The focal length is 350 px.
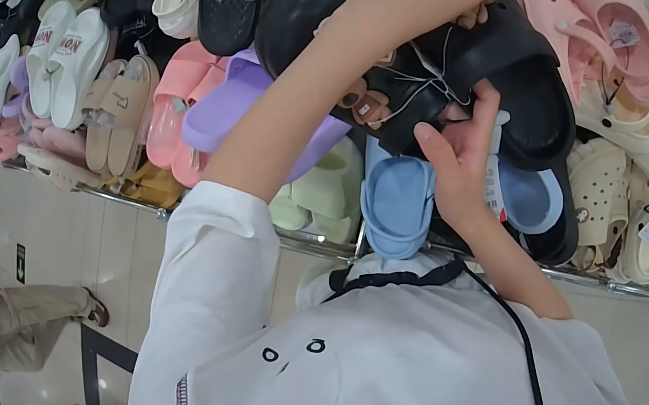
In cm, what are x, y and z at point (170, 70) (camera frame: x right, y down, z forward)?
(-27.4, -23.9, 55.5)

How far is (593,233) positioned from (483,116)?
1.267 ft

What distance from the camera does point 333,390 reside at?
0.191 meters

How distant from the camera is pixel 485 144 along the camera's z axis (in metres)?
0.248

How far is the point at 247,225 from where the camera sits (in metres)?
0.269

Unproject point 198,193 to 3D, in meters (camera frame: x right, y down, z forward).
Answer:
(-0.103, -0.008, 0.274)

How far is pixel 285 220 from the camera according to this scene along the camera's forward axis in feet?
2.201

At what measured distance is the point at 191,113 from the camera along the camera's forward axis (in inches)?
17.66

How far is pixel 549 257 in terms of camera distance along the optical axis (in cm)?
43.3

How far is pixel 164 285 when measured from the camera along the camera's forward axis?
223 millimetres

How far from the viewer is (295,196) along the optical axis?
0.556 m

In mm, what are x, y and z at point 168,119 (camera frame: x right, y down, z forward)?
(-280, -150, 576)

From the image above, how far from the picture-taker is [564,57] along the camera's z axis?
1.020ft
